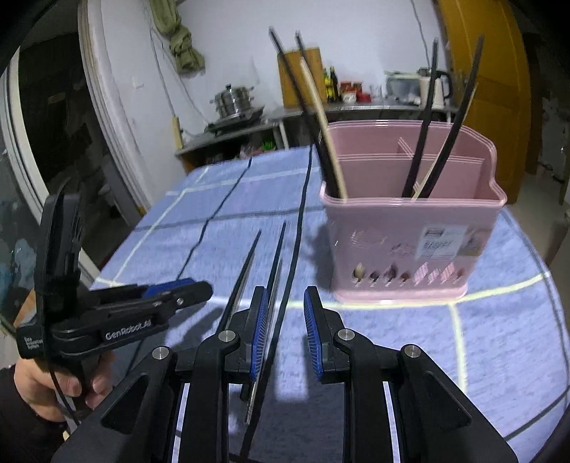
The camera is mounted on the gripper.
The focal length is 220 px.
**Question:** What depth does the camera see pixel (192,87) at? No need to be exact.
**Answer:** Approximately 136 centimetres

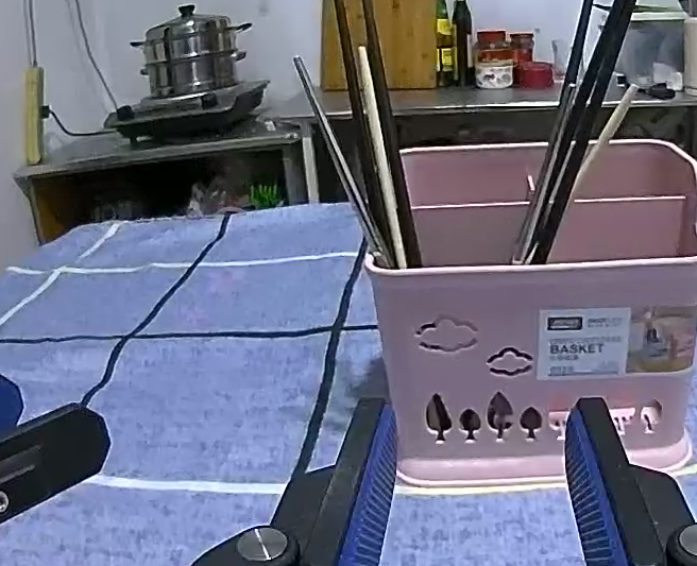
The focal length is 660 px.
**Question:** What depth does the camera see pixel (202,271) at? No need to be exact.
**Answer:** Approximately 60 centimetres

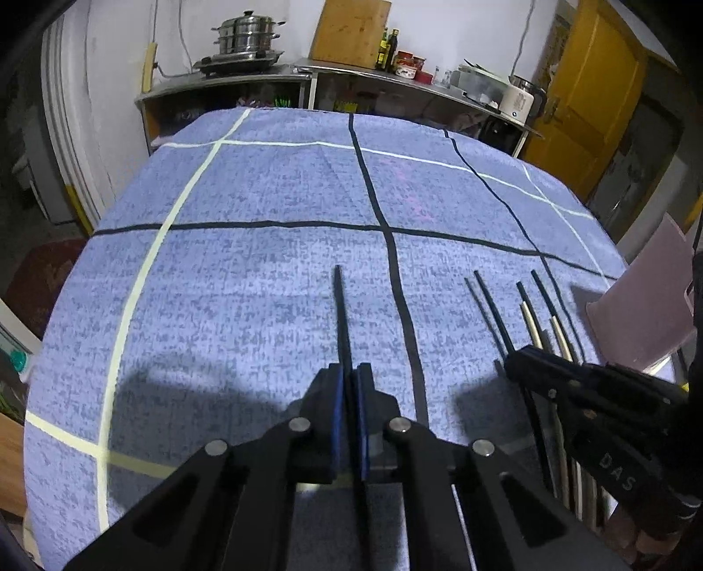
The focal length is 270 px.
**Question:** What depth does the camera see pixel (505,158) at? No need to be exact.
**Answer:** Approximately 37 centimetres

